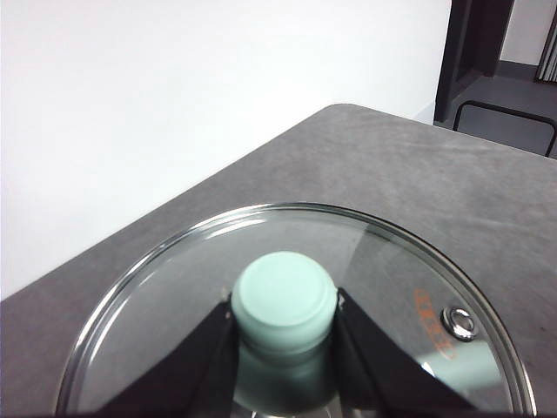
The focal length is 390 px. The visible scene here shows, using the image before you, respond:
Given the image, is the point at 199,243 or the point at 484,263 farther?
the point at 484,263

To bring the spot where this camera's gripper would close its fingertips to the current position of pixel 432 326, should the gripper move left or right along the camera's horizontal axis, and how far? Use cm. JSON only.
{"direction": "right", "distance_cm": 5.6}

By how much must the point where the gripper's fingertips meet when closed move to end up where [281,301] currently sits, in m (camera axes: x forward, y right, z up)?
(-0.019, -0.002, 0.005)

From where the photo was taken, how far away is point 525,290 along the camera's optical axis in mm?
475

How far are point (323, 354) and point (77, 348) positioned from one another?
98mm

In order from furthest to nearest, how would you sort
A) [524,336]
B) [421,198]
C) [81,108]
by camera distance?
[421,198] → [81,108] → [524,336]

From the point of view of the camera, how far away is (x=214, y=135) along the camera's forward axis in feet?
2.18

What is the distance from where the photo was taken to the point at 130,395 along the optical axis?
7.2cm

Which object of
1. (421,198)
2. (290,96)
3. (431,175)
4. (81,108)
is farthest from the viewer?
(290,96)

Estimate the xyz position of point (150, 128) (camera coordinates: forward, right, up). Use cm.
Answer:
(56.9, -19.3, 11.6)

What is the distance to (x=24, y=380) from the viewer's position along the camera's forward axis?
1.367 ft

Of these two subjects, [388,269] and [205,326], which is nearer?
[205,326]

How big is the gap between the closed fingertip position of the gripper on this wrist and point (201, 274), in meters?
0.07

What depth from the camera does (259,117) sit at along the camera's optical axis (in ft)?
2.40

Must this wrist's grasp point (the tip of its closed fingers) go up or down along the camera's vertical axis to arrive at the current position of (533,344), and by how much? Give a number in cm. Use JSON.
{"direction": "down", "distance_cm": 11.4}

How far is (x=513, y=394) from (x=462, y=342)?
0.02m

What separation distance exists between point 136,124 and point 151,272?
42.6 cm

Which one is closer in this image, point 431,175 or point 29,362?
point 29,362

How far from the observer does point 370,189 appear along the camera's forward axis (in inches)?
25.19

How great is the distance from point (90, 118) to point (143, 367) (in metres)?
0.44

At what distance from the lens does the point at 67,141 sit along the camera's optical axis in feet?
1.61

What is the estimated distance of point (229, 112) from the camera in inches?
26.37

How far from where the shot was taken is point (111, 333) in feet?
0.52

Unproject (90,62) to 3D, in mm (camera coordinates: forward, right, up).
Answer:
(475, -232, 176)

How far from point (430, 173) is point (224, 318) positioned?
2.060 feet

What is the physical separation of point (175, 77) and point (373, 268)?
491mm

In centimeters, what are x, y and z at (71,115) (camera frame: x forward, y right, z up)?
(48.2, -25.9, 11.4)
